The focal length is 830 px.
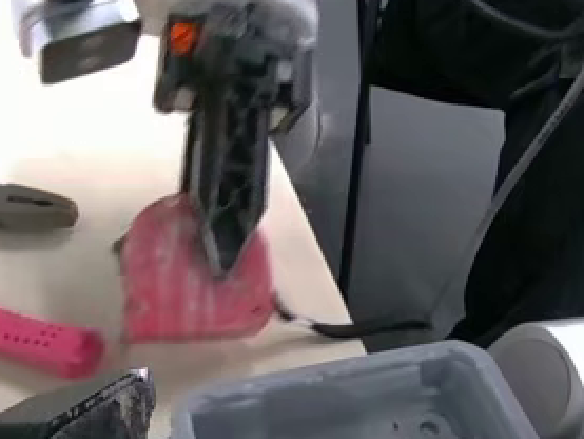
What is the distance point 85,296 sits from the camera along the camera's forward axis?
35.5 centimetres

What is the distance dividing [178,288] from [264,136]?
0.217 feet

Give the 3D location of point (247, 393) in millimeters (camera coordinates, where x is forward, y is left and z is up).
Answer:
(287, 15, -61)

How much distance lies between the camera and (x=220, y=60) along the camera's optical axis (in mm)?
311

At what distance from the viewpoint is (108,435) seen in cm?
8.7

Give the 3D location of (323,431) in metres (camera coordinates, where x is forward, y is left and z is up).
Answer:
(0.289, -0.011, -0.075)

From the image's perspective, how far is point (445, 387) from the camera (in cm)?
29.6

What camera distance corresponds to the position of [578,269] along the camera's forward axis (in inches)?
34.55

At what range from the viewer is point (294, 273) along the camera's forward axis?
1.205ft

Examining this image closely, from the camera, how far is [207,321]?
32.1 cm

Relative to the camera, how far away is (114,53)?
31.9 cm

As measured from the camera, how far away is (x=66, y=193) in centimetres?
41.5

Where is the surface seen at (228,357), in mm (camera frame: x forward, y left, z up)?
(327, 24, -55)

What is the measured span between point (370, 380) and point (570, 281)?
65.3 centimetres

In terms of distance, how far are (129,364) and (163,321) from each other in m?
0.023

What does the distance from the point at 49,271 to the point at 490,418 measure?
200mm
